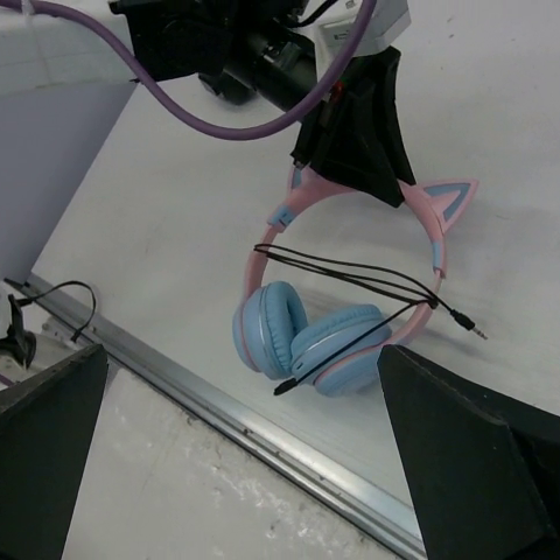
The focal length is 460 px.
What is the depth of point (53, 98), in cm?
80.5
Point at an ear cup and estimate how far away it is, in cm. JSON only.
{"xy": [341, 327], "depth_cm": 35.7}
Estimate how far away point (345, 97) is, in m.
0.338
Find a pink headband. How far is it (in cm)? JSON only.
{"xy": [440, 203], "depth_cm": 37.7}
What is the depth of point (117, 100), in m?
0.896
